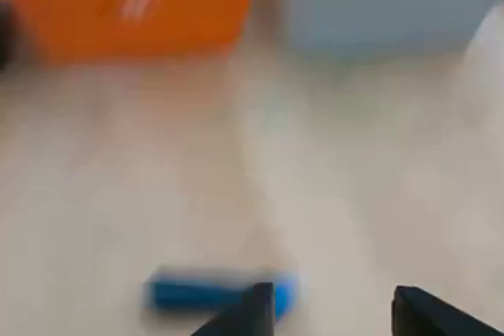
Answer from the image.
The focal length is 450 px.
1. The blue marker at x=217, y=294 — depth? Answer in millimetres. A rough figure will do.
About 203 mm from the camera.
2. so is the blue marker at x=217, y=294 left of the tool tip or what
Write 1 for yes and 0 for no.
1
